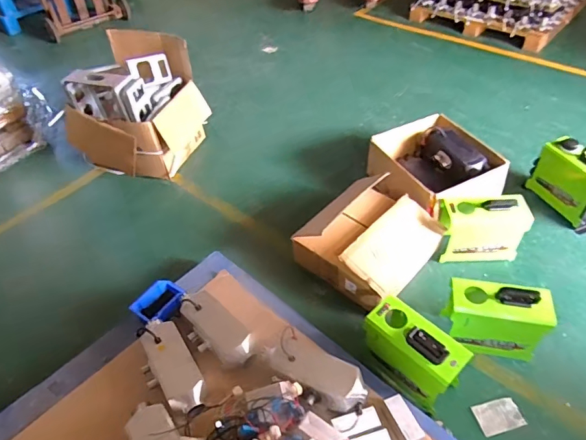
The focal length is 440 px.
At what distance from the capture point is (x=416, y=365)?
1293mm

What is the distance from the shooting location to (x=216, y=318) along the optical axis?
56.18 inches

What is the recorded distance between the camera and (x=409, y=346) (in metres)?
1.299

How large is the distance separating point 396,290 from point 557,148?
3.198 feet

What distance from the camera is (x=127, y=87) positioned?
1.969 meters

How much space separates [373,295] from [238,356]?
20.72 inches

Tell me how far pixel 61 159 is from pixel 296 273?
5.305 ft

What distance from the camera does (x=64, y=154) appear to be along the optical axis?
2552mm

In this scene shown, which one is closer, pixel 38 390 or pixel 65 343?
pixel 38 390

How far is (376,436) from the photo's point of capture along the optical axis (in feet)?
3.960

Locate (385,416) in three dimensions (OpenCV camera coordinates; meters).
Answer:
(0.268, 0.572, 1.278)

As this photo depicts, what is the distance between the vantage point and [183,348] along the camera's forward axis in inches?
54.66

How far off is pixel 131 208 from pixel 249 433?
1.161m

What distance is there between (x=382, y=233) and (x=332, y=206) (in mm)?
230

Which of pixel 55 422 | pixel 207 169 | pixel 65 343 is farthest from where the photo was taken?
pixel 207 169

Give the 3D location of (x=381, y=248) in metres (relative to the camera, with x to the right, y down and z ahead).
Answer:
(0.328, 0.107, 1.628)

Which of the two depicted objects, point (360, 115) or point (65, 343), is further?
point (360, 115)

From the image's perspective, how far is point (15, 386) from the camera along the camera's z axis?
1569 millimetres

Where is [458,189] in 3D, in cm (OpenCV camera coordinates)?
(75.4, -14.0, 200.1)

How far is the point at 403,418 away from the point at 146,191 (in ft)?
4.651

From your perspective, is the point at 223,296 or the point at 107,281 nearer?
the point at 223,296

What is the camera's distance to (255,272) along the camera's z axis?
188.5 cm

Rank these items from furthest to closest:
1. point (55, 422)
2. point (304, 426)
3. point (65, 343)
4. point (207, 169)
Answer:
point (207, 169), point (65, 343), point (55, 422), point (304, 426)
